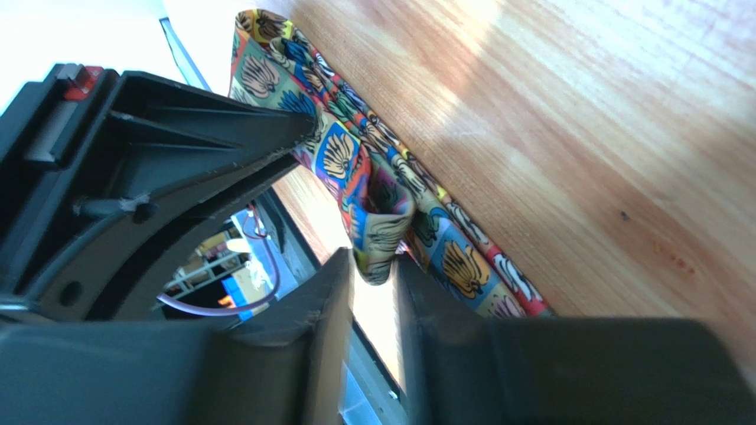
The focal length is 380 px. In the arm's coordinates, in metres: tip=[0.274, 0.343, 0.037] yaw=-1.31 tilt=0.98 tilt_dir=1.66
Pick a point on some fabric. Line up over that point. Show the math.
Fabric: at (397, 205)
Spot straight below the gripper: (371, 255)
Error right in the picture ~ 0.003 m
Error up in the picture ~ 0.024 m
Picture right, in the arm's axes = (cos(yaw), sin(yaw)) = (cos(-1.31), sin(-1.31)) = (0.258, -0.966)
Picture up, in the arm's axes = (-sin(yaw), cos(yaw)) = (0.966, 0.258)
Move = error right * picture right + error up * picture up = 0.003 * (0.258, -0.966) + 0.024 * (0.966, 0.258) = (0.024, 0.003) m
Target = tip + move = (0.274, 0.343) + (0.024, 0.003) = (0.298, 0.346) m
Length of the move = sqrt(0.024**2 + 0.003**2) = 0.024 m
Lined up already (within 0.02 m)? 0.024 >= 0.02, so no
